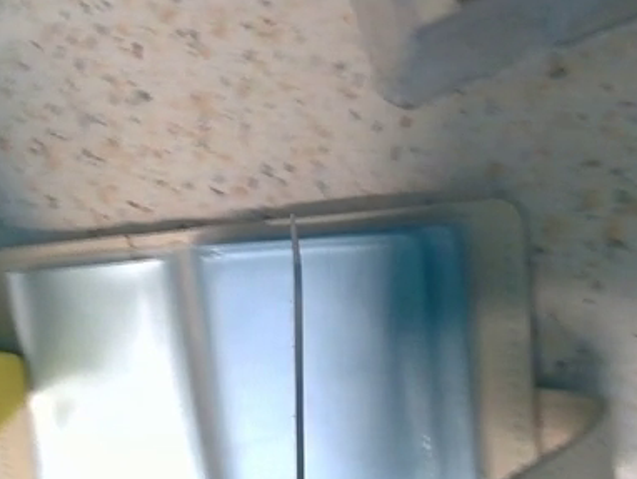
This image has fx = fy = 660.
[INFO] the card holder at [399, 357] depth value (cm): 15.5
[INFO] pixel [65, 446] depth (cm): 19.9
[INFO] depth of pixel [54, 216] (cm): 19.1
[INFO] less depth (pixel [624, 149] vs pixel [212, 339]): pixel [624, 149]
